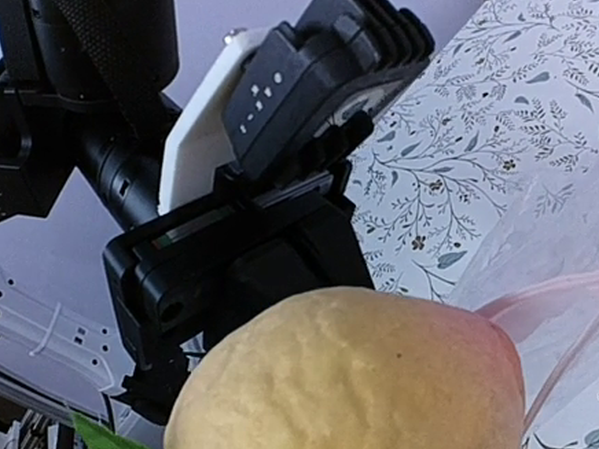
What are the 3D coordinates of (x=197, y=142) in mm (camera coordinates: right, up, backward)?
(-30, 24, -132)

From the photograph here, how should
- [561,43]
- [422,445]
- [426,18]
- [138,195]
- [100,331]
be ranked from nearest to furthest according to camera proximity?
1. [422,445]
2. [138,195]
3. [100,331]
4. [561,43]
5. [426,18]

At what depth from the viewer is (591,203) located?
1.157ft

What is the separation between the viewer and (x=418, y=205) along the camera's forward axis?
0.513 metres

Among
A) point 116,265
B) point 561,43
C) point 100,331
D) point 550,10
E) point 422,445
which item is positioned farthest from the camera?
point 550,10

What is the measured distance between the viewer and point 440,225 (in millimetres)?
472

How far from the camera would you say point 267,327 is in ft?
0.271

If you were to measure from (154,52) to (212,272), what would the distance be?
8.8 centimetres

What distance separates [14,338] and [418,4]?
730mm

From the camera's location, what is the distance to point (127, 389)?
1.406 feet

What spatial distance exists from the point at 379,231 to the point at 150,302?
42.8 centimetres

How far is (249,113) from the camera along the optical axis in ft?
0.357

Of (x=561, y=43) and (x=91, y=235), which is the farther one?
(x=91, y=235)

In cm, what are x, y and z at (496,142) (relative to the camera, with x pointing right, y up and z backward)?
(21.6, 9.3, -48.0)

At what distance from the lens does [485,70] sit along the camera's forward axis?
565mm

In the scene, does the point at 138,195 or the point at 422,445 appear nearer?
the point at 422,445

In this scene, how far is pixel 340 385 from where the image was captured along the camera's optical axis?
0.070 metres

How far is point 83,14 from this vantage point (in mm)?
137

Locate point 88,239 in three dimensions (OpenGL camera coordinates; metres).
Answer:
(-0.305, -0.019, -0.631)

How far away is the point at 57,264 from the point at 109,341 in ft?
0.830

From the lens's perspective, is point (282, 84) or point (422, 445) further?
point (282, 84)

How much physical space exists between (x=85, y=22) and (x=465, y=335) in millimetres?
150

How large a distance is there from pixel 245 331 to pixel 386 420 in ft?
0.104
